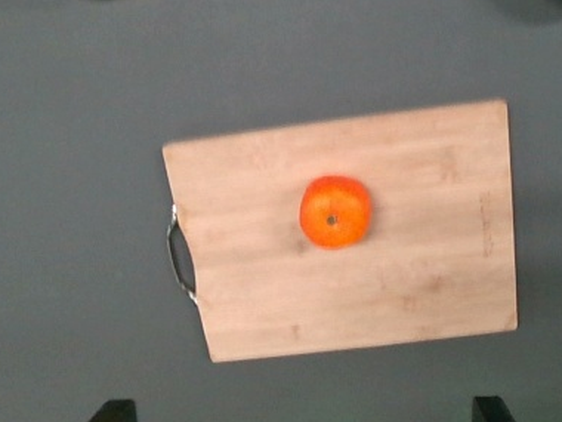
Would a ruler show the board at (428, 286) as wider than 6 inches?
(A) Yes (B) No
A
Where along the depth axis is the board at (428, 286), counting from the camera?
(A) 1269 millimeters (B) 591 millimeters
B
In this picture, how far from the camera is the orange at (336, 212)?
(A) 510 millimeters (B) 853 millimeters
A
